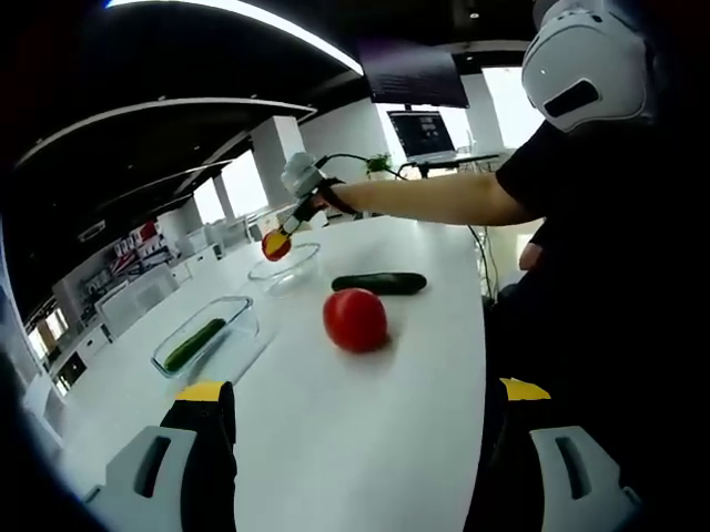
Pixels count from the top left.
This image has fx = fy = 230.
Exceeds 10 cm in width: the red tomato near (353, 313)? (Y/N)
N
